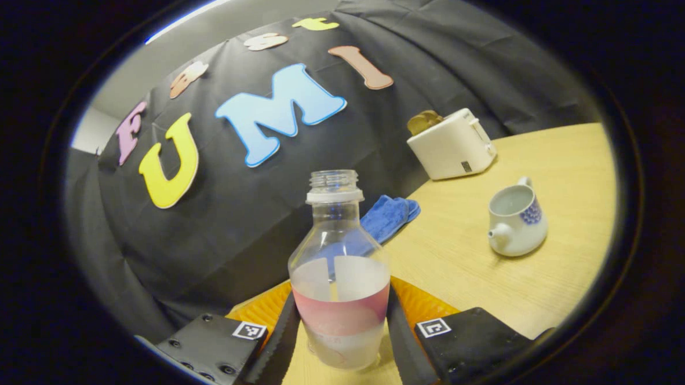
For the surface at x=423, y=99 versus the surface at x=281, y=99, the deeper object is the surface at x=423, y=99.
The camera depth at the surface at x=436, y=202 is 42.7 centimetres.
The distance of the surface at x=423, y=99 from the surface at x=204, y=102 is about 83.6 centimetres.
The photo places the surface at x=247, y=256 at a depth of 50.0 centimetres.
